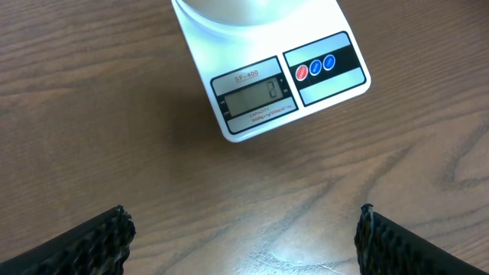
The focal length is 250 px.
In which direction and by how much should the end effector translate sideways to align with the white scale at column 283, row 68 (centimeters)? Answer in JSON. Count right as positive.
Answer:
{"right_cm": 3}
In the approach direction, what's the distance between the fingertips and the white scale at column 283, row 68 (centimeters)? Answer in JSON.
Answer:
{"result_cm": 17}
